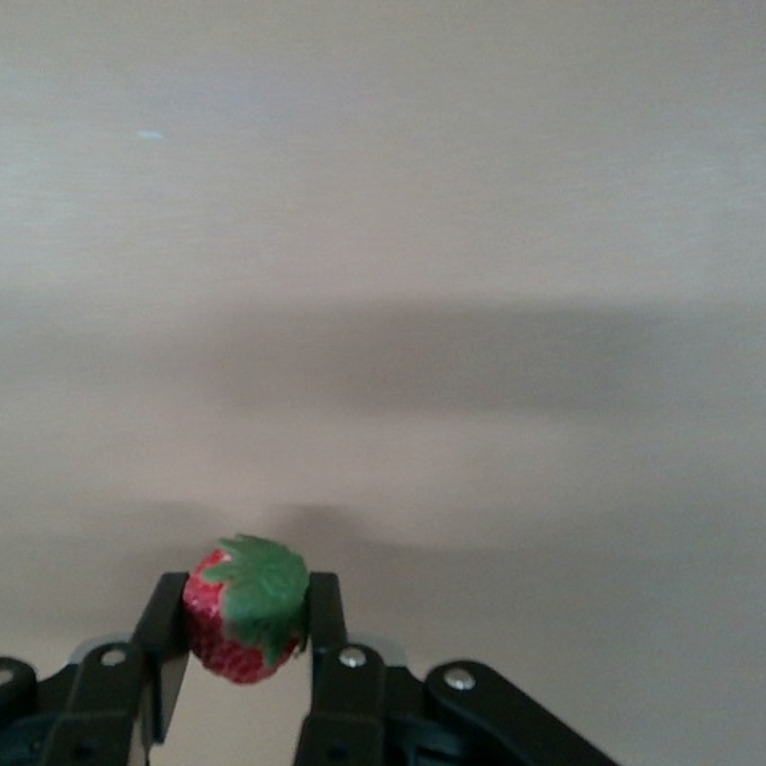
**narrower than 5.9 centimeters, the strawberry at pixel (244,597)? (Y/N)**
Y.

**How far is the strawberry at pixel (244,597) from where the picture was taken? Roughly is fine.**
About 14 centimeters.

